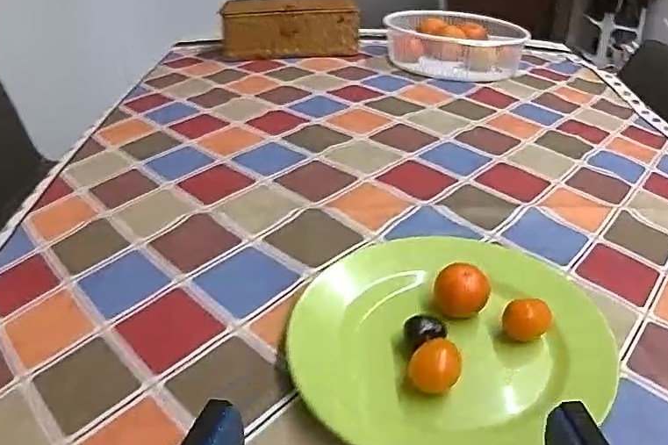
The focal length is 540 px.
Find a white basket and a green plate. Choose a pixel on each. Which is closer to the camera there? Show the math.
White basket: pixel (461, 60), depth ≈ 83.2 cm
Green plate: pixel (480, 432), depth ≈ 30.4 cm
Compare the depths: 30.4 < 83.2
Closer to the camera: green plate
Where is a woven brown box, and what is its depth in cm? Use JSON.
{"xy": [324, 24], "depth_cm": 90.0}
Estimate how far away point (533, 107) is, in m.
0.776
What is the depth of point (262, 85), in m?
0.793
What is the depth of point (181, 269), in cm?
42.3
